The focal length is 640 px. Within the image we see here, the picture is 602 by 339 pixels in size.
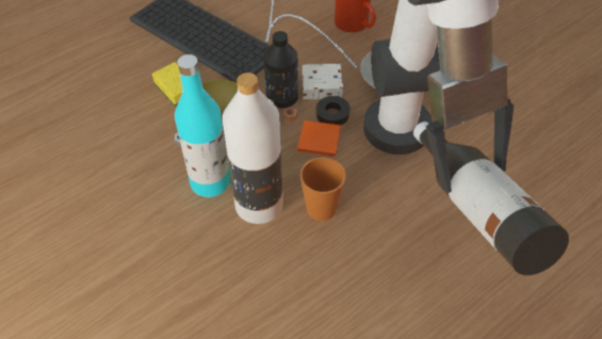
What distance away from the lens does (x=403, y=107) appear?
1168 mm

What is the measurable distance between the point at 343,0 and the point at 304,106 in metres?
0.27

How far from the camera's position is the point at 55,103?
132.7cm

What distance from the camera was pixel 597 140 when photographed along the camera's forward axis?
125.6 centimetres

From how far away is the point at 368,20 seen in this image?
1.46 meters

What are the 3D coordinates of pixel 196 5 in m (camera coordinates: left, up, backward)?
(0.248, 0.389, -1.504)

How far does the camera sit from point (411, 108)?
1.17 metres

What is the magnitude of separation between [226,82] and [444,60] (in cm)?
62.9

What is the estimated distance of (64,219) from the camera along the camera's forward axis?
3.761 feet

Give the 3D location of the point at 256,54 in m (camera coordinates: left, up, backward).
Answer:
(0.098, 0.252, -1.395)

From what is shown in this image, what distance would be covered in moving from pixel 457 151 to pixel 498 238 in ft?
0.50

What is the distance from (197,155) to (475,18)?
0.54 m

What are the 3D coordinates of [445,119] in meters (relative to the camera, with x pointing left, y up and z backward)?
(-0.178, 0.061, -0.796)

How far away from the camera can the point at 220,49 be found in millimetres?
1404

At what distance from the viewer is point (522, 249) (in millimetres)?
766

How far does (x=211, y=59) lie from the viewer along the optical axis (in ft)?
4.54
